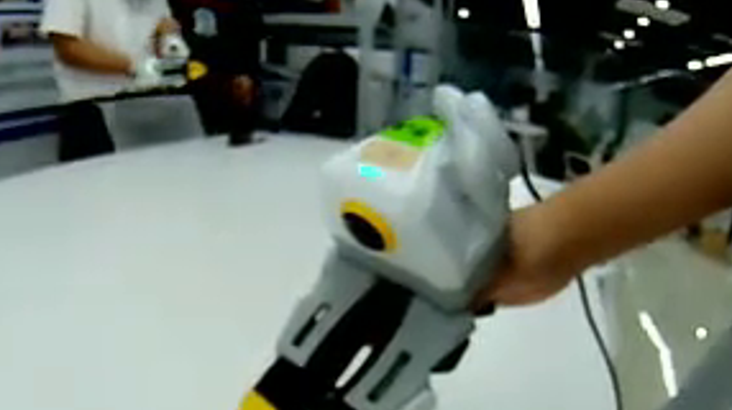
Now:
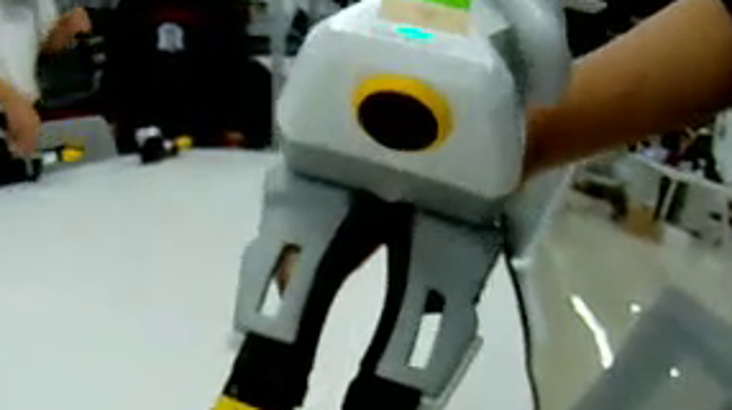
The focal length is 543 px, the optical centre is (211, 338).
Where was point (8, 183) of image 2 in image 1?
[94, 157]
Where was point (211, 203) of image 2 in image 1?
[291, 190]
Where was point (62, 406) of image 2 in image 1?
[156, 371]
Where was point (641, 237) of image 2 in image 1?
[713, 258]
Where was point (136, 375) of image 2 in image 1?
[232, 346]
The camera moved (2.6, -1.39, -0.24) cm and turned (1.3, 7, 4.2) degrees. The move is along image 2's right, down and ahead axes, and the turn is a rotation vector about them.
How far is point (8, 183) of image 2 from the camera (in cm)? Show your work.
Match in image 1: (94, 157)
Lens distortion: too large to triangulate
Depth by eye ~ 133.6 cm
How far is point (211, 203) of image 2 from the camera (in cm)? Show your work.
Match in image 1: (291, 190)
Lens distortion: small
With the camera's turn undone = (291, 190) rotated by (-1.3, -7, -4.2) degrees = (213, 201)
Shift in x = 213 - 211 = 2 px, too small to triangulate
Depth by eye ~ 103.4 cm
